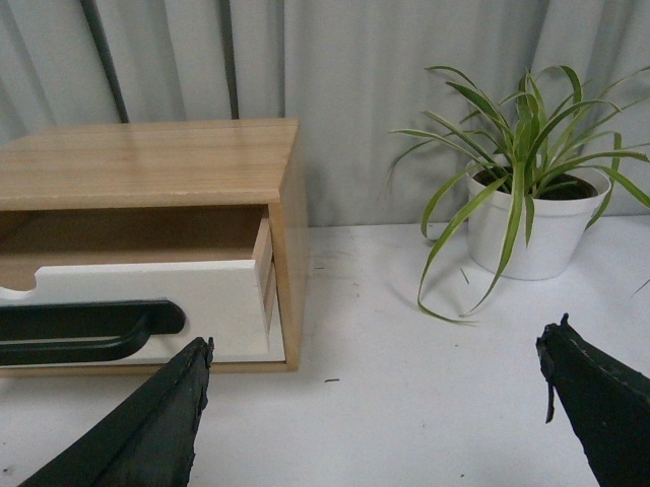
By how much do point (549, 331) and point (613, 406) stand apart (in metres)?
0.024

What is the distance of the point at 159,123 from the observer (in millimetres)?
567

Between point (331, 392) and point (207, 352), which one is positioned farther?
point (331, 392)

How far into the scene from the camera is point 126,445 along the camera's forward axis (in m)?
0.066

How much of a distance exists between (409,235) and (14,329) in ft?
1.861

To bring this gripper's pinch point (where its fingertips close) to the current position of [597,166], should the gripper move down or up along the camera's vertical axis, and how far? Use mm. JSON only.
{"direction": "up", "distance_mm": 116}

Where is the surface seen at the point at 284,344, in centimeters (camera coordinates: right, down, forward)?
(-4.2, 10.0, 42.2)

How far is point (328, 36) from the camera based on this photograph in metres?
0.553

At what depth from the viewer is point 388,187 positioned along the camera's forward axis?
2.274ft

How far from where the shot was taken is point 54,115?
593 mm

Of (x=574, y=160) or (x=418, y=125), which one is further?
(x=418, y=125)

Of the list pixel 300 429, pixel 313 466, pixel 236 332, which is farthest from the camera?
pixel 300 429

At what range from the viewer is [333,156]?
0.657 meters

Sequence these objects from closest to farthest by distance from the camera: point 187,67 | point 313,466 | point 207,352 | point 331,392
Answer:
1. point 207,352
2. point 313,466
3. point 331,392
4. point 187,67

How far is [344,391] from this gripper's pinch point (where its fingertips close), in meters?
0.345

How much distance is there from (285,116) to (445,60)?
0.244 meters

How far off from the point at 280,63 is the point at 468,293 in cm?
41.6

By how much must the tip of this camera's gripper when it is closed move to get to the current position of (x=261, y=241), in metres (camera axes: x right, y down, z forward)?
(-0.058, -0.028, 0.217)

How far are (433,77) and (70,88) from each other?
20.59 inches

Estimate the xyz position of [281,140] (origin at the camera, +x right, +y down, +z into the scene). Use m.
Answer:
(-0.050, -0.124, 0.464)

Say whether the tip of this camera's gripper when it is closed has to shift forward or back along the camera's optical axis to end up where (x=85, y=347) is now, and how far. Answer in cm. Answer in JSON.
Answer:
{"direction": "forward", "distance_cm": 14.4}

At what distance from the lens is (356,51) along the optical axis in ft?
1.858

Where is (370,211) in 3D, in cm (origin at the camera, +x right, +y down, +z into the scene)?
(8.0, -6.6, 72.4)

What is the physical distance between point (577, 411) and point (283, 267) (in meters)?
0.295

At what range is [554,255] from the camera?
55.0 cm

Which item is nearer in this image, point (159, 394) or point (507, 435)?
point (159, 394)

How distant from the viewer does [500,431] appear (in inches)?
14.82
